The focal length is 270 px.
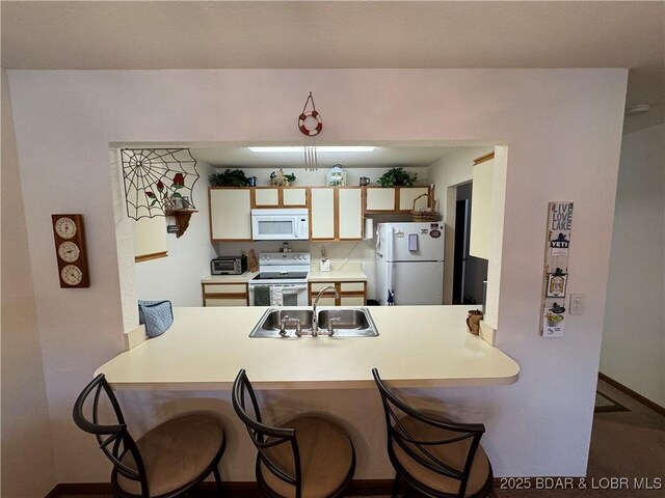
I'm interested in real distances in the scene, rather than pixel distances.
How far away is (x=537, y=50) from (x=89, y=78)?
6.65ft

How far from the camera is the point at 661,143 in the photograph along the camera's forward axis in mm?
2041

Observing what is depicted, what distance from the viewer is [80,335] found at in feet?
4.58

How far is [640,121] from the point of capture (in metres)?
1.99

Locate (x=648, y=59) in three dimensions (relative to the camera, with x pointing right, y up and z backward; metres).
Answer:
(1.40, 0.84, -1.18)

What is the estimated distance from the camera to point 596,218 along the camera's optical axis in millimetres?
1343

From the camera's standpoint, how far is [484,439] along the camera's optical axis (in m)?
1.50

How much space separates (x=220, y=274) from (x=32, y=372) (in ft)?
6.98

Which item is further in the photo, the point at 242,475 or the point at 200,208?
the point at 200,208

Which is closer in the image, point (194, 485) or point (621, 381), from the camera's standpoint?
point (194, 485)

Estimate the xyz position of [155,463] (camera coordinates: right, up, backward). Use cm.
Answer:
(-75, -91, -112)

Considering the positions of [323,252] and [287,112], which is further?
[323,252]

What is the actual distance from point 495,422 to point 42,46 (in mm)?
2791

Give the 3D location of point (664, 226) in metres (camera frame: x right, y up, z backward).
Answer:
(2.56, 0.17, -2.04)

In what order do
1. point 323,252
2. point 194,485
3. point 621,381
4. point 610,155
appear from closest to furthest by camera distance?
1. point 194,485
2. point 610,155
3. point 621,381
4. point 323,252

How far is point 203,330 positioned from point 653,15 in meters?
2.39

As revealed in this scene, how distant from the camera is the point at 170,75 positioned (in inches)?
50.1

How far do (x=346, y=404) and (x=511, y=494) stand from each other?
1088mm

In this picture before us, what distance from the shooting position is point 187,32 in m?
1.01

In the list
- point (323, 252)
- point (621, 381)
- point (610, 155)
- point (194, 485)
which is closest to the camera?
point (194, 485)

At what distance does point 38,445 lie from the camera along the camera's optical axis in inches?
55.1

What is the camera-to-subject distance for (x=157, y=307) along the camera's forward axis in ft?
5.28

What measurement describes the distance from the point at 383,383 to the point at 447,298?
247 centimetres
